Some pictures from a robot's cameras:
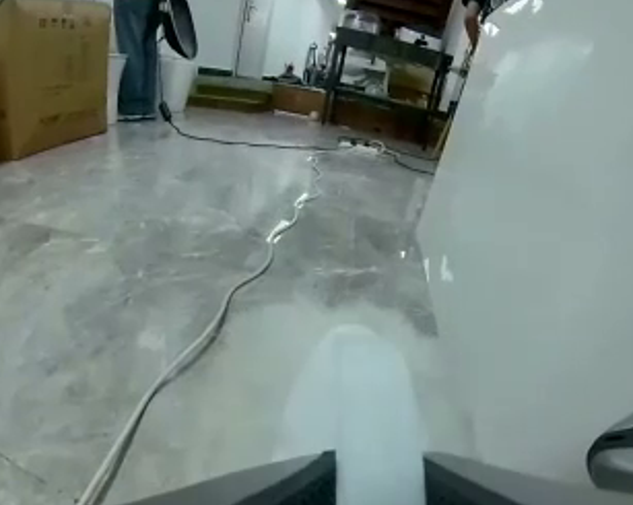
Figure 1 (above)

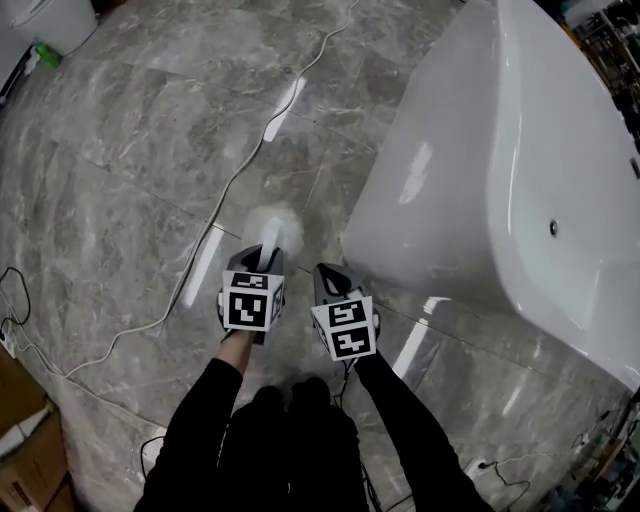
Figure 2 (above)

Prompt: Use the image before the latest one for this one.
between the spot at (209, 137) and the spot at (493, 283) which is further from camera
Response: spot at (209, 137)

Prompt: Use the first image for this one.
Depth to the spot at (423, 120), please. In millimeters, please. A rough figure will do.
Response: 2897

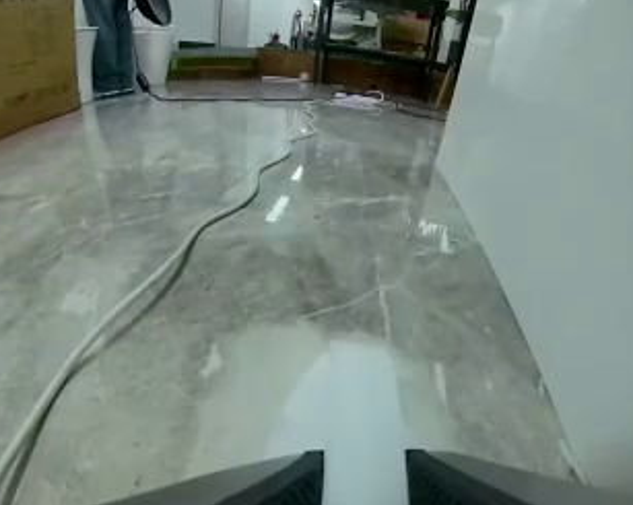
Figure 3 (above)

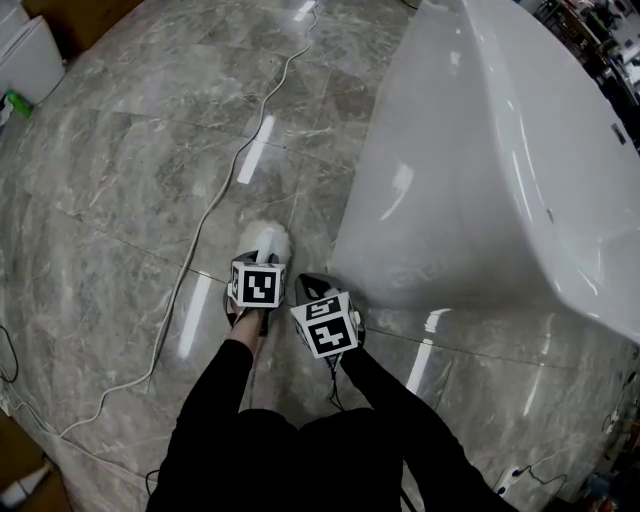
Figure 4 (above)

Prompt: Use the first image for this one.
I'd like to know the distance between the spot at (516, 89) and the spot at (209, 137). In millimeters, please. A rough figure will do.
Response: 1453

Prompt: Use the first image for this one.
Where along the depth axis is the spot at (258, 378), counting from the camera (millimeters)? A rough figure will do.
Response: 341

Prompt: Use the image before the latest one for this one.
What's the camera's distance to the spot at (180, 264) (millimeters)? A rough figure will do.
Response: 289

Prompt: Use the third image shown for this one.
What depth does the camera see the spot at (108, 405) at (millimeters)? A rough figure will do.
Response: 163

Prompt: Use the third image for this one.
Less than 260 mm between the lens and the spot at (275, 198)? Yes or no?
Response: no

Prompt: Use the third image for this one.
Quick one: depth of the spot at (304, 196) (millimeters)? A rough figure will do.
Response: 440

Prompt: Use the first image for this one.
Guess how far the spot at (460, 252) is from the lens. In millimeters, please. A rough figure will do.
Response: 463

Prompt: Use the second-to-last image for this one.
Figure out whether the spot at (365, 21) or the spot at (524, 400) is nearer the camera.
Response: spot at (524, 400)

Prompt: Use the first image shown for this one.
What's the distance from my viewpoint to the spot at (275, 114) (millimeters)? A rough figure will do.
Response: 2891

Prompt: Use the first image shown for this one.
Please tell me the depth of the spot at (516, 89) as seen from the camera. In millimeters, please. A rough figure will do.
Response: 375

